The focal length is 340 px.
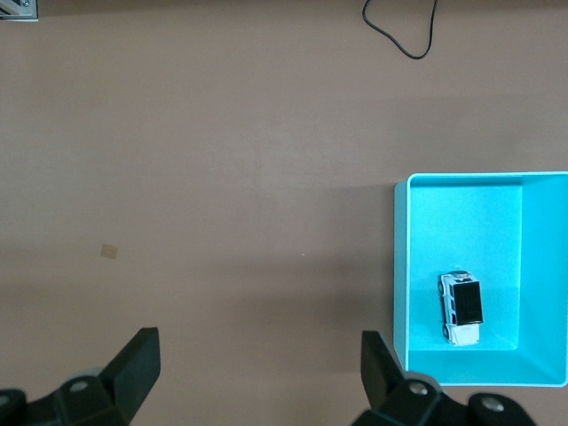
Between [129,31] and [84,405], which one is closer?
[84,405]

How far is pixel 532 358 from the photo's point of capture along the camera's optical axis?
56.8 centimetres

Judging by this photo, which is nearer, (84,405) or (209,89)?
(84,405)

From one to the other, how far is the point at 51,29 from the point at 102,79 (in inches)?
5.04

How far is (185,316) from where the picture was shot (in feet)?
2.047

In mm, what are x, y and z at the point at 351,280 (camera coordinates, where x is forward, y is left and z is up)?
(610, -117, -118)

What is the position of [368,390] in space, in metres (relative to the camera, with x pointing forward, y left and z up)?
(0.134, -0.032, -0.069)

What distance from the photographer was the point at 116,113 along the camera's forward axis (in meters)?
0.612

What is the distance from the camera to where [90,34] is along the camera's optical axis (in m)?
0.608

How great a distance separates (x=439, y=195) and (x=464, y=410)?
548 mm

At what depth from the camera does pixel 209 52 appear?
0.602 m

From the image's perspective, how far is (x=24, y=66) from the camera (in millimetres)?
615

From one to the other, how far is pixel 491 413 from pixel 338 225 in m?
0.517

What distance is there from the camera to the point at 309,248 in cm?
61.0

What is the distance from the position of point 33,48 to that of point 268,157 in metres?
0.468

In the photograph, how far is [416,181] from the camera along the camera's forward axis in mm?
572

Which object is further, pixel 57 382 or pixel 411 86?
pixel 57 382

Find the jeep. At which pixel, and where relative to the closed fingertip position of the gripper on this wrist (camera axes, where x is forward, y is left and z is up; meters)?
(461, 307), offset (0.389, -0.295, -0.091)
